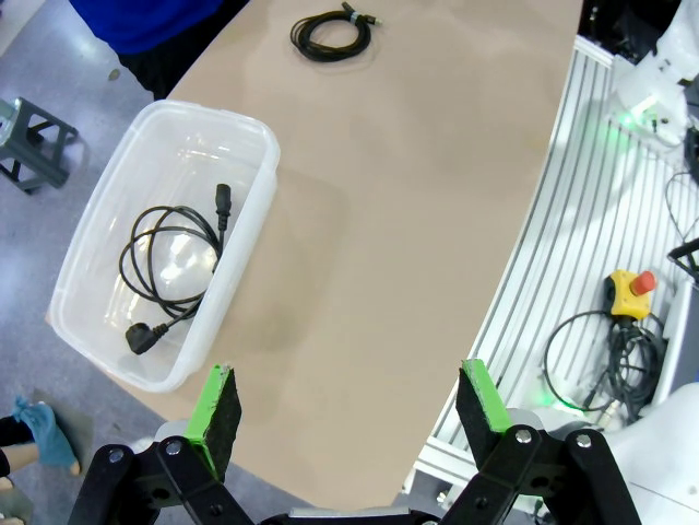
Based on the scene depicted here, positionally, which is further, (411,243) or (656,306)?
(656,306)

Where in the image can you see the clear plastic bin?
[263,164]

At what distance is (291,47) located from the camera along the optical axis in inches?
23.41

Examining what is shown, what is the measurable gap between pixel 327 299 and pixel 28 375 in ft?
5.753

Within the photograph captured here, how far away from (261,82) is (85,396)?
1.498 meters

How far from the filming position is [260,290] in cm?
51.1

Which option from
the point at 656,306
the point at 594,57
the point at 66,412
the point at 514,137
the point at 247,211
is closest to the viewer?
the point at 247,211

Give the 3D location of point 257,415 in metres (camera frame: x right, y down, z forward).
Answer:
(-0.116, 0.185, 0.478)

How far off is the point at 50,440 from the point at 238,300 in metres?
1.433

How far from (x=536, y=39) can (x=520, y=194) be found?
34.3cm

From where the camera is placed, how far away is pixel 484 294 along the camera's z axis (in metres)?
0.503

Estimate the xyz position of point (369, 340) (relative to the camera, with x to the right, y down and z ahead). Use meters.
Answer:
(0.028, 0.088, 0.495)

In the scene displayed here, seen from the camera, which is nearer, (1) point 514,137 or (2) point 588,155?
(1) point 514,137

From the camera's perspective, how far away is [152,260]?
0.512m

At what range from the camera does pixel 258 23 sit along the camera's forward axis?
24.04 inches

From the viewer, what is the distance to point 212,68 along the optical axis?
1.940 ft

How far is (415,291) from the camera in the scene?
0.506 metres

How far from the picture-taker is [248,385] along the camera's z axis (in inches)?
19.12

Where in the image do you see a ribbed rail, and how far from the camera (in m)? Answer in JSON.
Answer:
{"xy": [546, 252], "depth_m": 0.665}
